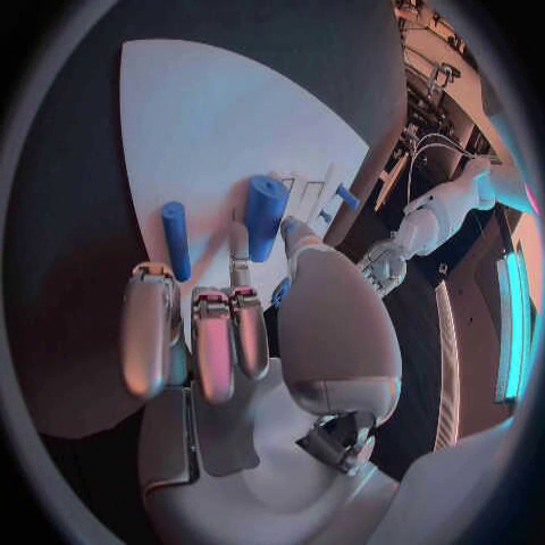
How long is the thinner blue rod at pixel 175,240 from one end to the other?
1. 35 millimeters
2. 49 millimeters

2. 49 millimeters

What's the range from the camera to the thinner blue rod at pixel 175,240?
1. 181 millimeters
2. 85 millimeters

2. 85 millimeters

